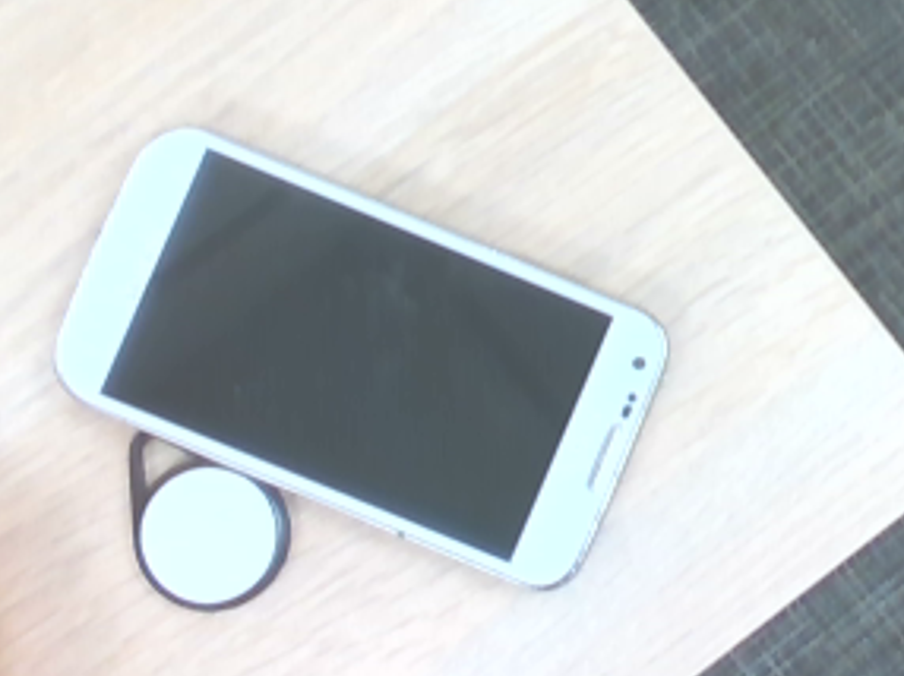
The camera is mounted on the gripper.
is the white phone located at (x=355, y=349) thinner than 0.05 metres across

No.

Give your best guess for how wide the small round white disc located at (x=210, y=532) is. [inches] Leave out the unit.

1.5

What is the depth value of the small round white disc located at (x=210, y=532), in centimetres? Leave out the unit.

42.9

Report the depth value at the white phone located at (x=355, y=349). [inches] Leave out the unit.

16.8

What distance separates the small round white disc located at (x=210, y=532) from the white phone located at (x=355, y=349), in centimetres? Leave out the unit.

5.3

